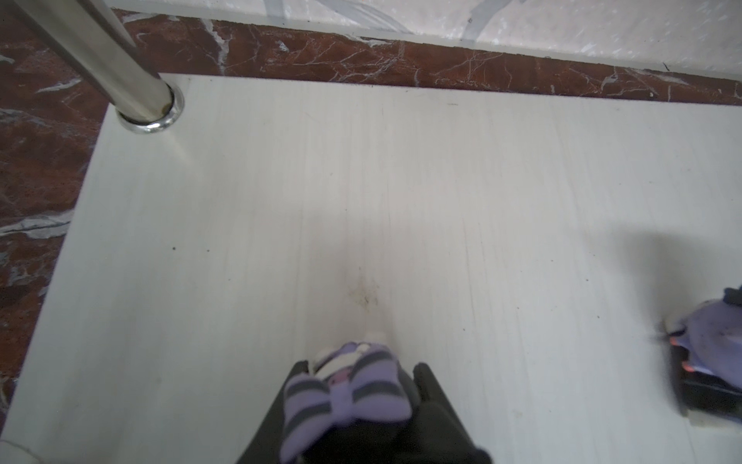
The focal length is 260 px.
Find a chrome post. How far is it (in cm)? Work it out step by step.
Position in the image: (132, 80)
Edge pixels: (78, 71), (122, 26)
Size in the image = √((122 - 78)² + (71 - 26)²) = 63 px
Physical size ≈ 2.5 cm
Depth = focal length · physical size / size in the image = 260 · 2.5 / 63 = 10.3 cm
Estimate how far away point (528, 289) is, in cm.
12.2
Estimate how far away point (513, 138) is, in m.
0.146
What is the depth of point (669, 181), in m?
0.146
